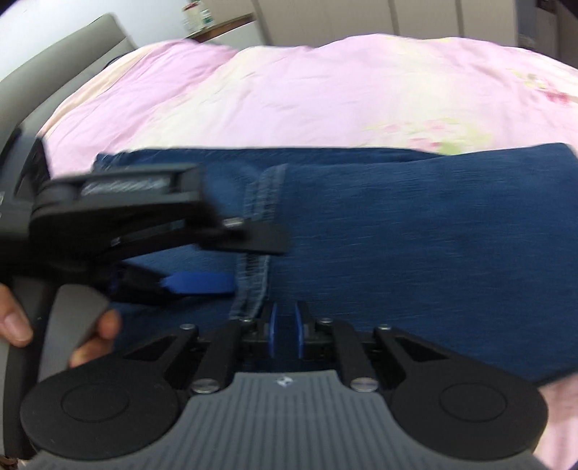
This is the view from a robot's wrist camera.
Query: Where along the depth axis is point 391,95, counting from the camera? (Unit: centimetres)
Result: about 29.9 cm
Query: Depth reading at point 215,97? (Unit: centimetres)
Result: about 46.3 cm
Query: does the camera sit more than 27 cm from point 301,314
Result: no
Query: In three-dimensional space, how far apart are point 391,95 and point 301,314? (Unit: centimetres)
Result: about 31.9 cm
